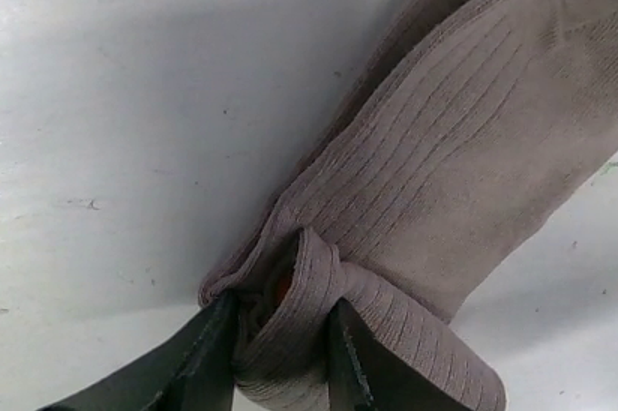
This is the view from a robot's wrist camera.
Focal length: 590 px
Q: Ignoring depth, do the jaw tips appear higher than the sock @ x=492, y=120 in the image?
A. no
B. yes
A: A. no
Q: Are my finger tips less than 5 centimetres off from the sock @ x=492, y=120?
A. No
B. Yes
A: A. No
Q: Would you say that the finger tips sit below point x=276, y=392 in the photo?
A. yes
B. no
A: B. no
